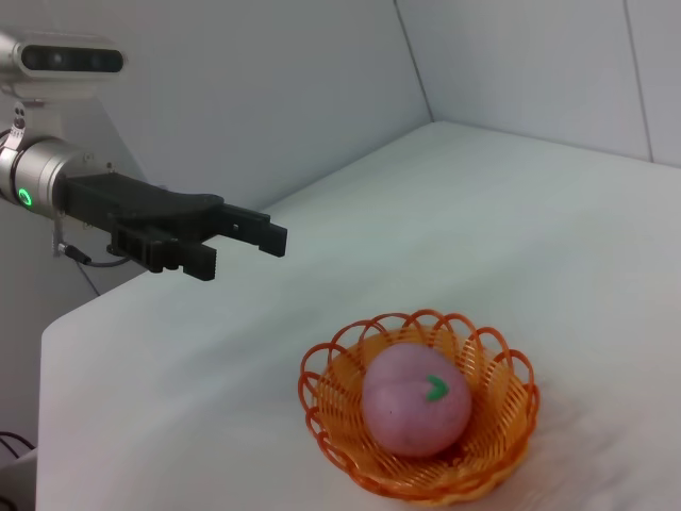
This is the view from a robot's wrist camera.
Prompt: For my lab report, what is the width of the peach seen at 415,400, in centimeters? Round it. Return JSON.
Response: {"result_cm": 7}

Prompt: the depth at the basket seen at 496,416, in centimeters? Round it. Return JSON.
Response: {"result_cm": 39}

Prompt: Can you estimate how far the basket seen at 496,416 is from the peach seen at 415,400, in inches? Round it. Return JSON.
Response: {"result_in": 2}

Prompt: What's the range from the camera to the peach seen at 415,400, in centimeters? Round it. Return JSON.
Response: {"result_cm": 37}

